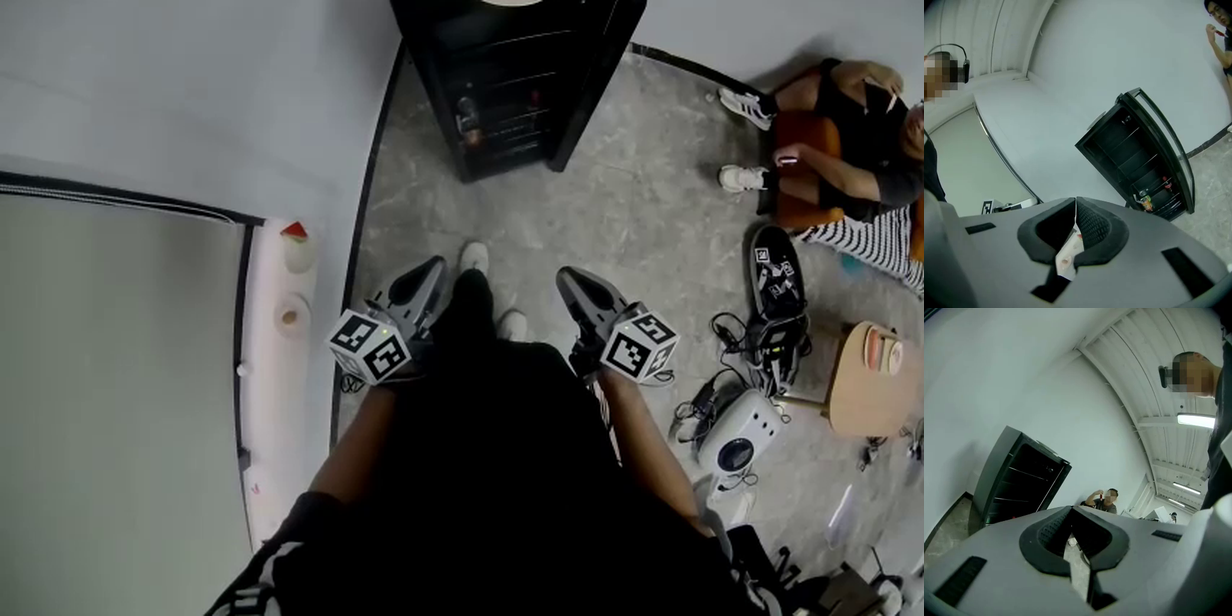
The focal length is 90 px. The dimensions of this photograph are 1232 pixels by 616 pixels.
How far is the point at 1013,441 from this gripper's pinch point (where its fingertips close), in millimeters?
427

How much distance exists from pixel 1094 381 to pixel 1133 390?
85.5 cm

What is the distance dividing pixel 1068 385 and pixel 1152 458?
11.004ft

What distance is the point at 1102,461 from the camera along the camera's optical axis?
5.719 feet

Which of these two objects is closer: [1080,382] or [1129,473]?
[1080,382]

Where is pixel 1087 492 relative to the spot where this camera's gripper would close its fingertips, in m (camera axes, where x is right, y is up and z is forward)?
(0.194, -0.527, 1.576)

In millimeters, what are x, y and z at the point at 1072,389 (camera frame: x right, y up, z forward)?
(-71, 1119, 1178)

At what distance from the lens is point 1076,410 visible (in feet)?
4.209

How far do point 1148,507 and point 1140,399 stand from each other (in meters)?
4.915

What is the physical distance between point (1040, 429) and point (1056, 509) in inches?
45.55

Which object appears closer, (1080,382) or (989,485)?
(989,485)

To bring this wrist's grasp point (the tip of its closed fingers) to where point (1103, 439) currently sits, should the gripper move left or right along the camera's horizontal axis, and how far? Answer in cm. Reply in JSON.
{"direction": "right", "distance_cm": 48.7}

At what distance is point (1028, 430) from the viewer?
97.0 centimetres

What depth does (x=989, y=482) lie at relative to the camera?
35.0 cm

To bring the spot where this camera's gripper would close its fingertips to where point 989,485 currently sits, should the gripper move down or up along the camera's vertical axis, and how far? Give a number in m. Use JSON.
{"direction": "down", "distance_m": 0.071}

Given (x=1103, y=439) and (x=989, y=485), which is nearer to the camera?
(x=989, y=485)

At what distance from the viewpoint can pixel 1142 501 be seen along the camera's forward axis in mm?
3488

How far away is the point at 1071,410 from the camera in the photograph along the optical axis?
1238 mm

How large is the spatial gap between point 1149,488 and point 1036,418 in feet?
16.291

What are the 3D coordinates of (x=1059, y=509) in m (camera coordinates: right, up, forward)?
(-0.020, -0.054, 0.093)

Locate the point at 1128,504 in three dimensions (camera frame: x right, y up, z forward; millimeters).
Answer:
(1747, -1454, 2786)

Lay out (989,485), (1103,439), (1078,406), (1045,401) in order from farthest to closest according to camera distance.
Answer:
(1103,439) → (1078,406) → (1045,401) → (989,485)

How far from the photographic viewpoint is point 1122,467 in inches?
85.65

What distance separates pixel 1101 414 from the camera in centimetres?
155.4

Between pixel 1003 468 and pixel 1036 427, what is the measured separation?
0.837m

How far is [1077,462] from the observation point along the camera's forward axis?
56.82 inches

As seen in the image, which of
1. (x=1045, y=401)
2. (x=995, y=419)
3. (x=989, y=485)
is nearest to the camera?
(x=989, y=485)
